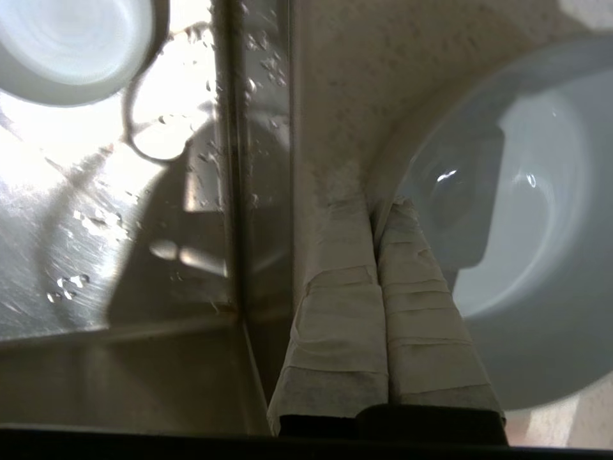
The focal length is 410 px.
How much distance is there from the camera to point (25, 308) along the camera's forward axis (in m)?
0.361

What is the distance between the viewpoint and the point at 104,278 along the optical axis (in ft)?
1.198

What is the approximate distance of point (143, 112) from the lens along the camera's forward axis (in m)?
0.324

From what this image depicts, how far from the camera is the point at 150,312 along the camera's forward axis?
1.251 feet

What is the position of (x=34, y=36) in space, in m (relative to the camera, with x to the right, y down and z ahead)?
(-0.190, -0.136, 0.297)

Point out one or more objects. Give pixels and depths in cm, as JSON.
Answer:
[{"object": "whitish bowl", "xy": [46, 45], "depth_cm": 30.0}]

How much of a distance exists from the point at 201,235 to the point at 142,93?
123 mm

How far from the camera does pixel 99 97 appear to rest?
1.030ft

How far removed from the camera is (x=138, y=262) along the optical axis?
366mm

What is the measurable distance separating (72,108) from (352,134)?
0.850ft

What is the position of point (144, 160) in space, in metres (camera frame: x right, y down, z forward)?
(-0.129, -0.056, 0.337)

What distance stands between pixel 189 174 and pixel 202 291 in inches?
4.29

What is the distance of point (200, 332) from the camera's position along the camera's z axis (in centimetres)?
39.0

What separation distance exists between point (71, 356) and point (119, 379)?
0.051 m

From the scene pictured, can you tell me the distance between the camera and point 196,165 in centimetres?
34.7
